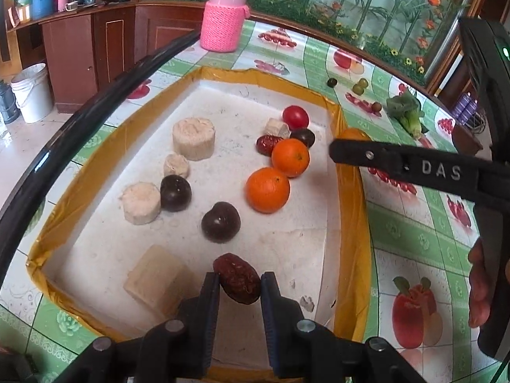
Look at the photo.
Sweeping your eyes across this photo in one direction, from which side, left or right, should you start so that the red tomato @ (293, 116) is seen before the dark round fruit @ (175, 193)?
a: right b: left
a: right
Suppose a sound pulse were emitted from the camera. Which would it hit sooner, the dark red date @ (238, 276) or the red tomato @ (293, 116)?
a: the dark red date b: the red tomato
a: the dark red date
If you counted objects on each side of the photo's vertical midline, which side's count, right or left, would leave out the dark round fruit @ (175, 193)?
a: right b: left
a: right
